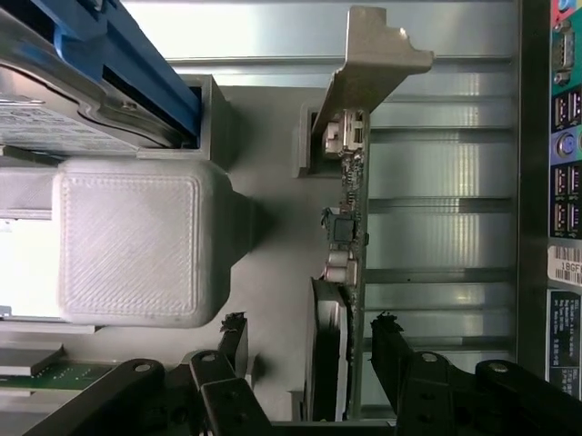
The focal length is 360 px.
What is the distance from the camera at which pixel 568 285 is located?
6.73 inches

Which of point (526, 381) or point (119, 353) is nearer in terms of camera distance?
point (526, 381)

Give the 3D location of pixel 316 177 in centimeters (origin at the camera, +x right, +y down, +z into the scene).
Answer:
(1.4, -2.5, 19.6)

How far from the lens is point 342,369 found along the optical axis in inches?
4.83

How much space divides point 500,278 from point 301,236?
11.5 cm

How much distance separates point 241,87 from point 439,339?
0.590ft

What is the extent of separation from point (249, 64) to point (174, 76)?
8.5cm

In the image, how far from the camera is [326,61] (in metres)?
0.199

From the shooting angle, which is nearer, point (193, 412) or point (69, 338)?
point (193, 412)

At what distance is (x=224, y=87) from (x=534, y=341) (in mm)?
215

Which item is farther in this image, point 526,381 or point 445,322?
point 445,322

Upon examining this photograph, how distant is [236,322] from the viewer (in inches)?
5.71

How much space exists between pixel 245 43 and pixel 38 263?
16.3 centimetres

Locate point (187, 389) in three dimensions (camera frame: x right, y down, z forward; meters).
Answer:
(-0.027, 0.044, 0.094)

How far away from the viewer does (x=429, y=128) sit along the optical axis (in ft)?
0.652

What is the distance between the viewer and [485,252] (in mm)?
200

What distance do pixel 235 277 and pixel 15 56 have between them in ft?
0.481

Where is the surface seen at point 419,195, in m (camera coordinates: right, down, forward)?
(0.073, -0.015, 0.200)

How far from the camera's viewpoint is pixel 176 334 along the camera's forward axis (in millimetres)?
199

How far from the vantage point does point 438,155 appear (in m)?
0.199

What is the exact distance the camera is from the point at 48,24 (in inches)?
2.58
